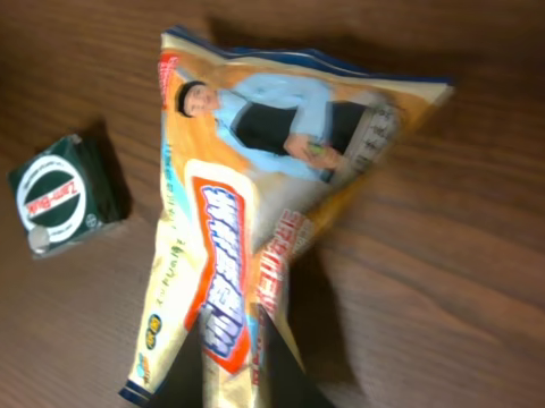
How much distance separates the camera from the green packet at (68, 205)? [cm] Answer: roughly 22.9 centimeters
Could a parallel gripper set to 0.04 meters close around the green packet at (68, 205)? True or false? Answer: false
